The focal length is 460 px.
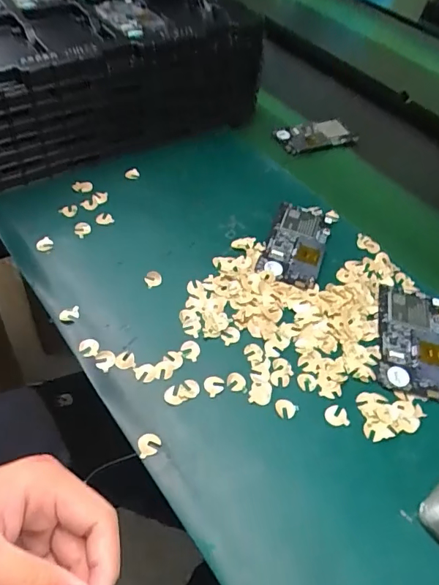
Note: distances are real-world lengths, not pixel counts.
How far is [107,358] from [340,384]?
20.8cm

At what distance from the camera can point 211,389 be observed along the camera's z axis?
403mm

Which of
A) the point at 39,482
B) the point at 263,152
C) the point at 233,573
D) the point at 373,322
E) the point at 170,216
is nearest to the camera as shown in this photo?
the point at 39,482

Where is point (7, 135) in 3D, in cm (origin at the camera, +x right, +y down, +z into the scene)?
(-20.3, -15.1, 44.4)

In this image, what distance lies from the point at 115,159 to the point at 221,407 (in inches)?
12.26

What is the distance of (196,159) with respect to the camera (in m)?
0.59

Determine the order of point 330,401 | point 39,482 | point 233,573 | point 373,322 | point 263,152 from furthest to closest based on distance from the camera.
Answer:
point 263,152 → point 373,322 → point 330,401 → point 233,573 → point 39,482

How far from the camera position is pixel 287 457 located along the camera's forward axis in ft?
1.23

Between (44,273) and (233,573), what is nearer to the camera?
(233,573)

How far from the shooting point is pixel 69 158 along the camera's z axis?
0.50m

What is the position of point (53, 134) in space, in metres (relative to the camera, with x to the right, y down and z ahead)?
(-0.168, -0.160, 0.469)

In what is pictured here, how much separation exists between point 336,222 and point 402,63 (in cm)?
28.6

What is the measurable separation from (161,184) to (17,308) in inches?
29.09

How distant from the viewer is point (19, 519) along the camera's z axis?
250 millimetres

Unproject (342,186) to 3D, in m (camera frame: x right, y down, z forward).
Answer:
(0.162, -0.139, 0.607)

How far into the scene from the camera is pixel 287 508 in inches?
13.95

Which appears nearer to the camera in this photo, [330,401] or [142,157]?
[330,401]

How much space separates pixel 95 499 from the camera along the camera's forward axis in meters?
0.26

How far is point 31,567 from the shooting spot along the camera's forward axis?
23.3 centimetres

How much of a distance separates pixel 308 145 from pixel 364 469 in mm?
400

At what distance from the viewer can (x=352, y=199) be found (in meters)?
0.62

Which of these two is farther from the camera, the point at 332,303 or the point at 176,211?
the point at 176,211

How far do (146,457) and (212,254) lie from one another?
0.22 metres
